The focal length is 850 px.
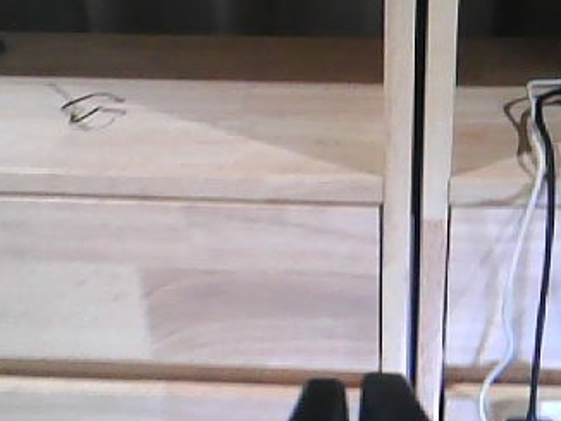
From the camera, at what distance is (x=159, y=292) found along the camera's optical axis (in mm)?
601

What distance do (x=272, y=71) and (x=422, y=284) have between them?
0.249 metres

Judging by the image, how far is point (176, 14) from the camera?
0.914 m

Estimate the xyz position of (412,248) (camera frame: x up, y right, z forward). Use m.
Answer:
(-0.025, 0.087, 0.559)

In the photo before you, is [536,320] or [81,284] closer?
[536,320]

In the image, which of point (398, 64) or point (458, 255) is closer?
point (398, 64)

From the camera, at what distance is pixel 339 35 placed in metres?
0.901

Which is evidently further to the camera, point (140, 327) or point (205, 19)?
point (205, 19)

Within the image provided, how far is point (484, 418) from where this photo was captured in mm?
608

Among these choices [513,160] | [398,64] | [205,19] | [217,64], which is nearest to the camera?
[398,64]

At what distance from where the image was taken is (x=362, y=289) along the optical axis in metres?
0.576

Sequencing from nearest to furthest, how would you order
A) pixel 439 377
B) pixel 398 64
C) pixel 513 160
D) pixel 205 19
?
pixel 398 64, pixel 513 160, pixel 439 377, pixel 205 19

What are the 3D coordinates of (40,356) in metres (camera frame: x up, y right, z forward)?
(-0.108, -0.176, 0.645)

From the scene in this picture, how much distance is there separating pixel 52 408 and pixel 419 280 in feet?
0.989

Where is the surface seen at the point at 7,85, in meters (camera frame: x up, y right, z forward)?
(0.101, -0.218, 0.711)

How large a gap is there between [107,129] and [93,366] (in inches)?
6.93

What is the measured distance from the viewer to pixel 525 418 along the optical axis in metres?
0.598

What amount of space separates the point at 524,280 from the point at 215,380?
23.9cm

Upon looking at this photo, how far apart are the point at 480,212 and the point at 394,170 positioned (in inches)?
2.48

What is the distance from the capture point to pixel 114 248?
0.588 metres

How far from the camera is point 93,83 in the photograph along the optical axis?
2.341 ft

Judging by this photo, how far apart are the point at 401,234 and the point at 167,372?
21.1 centimetres

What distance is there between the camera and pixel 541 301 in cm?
54.9
